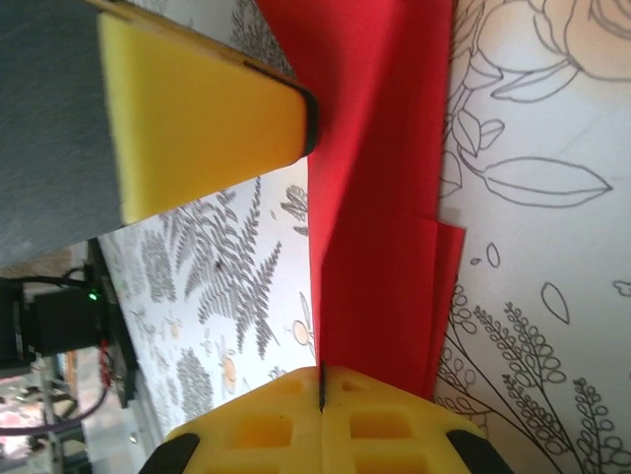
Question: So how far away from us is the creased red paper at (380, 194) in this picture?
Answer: 89 millimetres

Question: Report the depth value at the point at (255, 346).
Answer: 159 millimetres

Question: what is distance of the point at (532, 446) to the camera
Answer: 72 millimetres

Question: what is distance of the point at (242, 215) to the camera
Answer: 157 millimetres

